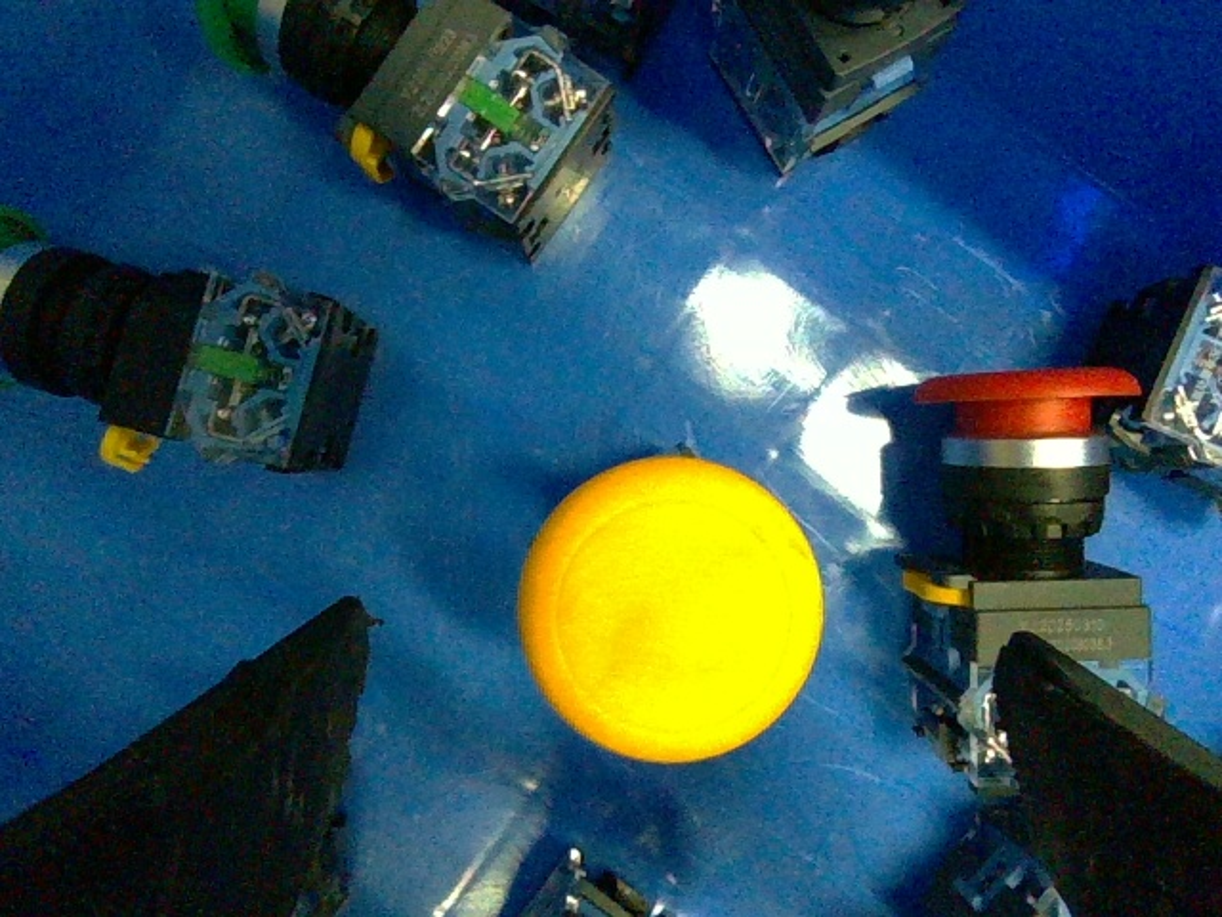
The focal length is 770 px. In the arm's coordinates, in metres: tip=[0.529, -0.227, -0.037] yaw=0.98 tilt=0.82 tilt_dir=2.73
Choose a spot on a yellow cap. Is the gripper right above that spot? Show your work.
Yellow cap: at (669, 604)
Going straight down, the gripper lands at: (676, 630)
Error right in the image ≈ 0.000 m
Error up in the image ≈ 0.001 m
Image right, in the arm's axes = (cos(yaw), sin(yaw)) = (cos(0.98), sin(0.98)) = (0.557, 0.830)
Image up, in the arm's axes = (-sin(yaw), cos(yaw)) = (-0.830, 0.557)
Move = error right · image right + error up · image up = 0.000 · (0.557, 0.830) + 0.001 · (-0.830, 0.557) = (-0.001, 0.001) m
Goal = tip + move = (0.529, -0.227) + (-0.001, 0.001) = (0.528, -0.226) m
Distance to move = √((-0.001)² + 0.001²) = 0.001 m
Lined up (within 0.02 m)? 0.001 < 0.02, so yes
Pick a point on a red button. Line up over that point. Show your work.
Red button: at (1026, 409)
Going straight down, the gripper lands at: (676, 630)
Error right in the image ≈ 0.059 m
Error up in the image ≈ 0.040 m
Image right, in the arm's axes = (cos(yaw), sin(yaw)) = (cos(0.98), sin(0.98)) = (0.557, 0.830)
Image up, in the arm's axes = (-sin(yaw), cos(yaw)) = (-0.830, 0.557)
Move = error right · image right + error up · image up = 0.059 · (0.557, 0.830) + 0.040 · (-0.830, 0.557) = (0.000, 0.071) m
Goal = tip + move = (0.529, -0.227) + (0.000, 0.071) = (0.529, -0.156) m
Distance to move = √(0.000² + 0.071²) = 0.071 m
Lined up to begin with (within 0.02 m)? 0.071 ≥ 0.02, so no
